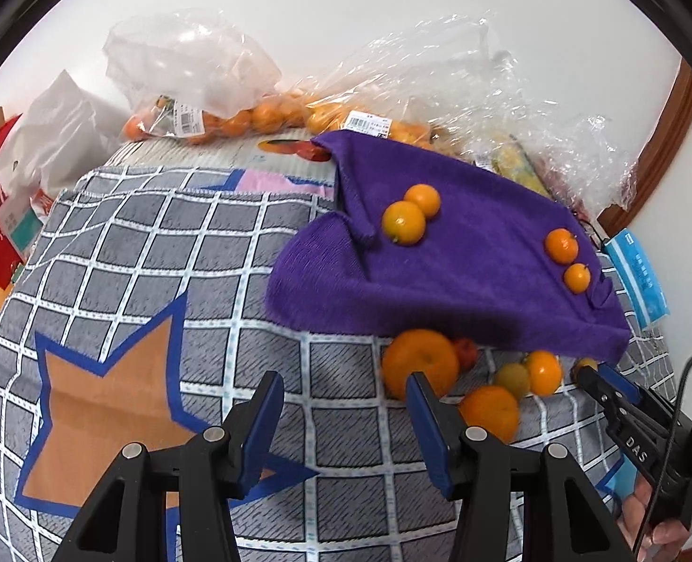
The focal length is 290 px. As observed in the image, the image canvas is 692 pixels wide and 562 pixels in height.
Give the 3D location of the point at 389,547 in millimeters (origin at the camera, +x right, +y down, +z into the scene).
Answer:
(22, 126, 94)

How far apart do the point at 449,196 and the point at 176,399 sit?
1.006ft

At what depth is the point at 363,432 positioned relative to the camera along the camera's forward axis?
0.135m

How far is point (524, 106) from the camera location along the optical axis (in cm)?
29.0

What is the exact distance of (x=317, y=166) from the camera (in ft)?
0.932

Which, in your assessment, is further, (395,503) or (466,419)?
(466,419)

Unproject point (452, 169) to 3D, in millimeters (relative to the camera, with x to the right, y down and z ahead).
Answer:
(119, -127, 295)

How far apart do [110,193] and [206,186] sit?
10.6 centimetres

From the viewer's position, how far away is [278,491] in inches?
4.11

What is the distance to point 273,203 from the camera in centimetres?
22.8

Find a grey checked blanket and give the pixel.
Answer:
(161, 269)

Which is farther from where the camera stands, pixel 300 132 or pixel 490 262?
pixel 300 132

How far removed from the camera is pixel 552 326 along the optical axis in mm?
172

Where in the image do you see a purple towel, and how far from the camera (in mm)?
(444, 269), 218 mm

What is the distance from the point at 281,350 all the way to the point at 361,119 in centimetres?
29.2

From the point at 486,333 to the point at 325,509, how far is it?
0.469 feet

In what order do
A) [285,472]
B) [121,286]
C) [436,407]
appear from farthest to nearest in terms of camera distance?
[121,286]
[285,472]
[436,407]

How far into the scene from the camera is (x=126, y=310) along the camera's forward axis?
5.73 inches

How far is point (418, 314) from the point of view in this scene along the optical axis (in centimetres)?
16.0
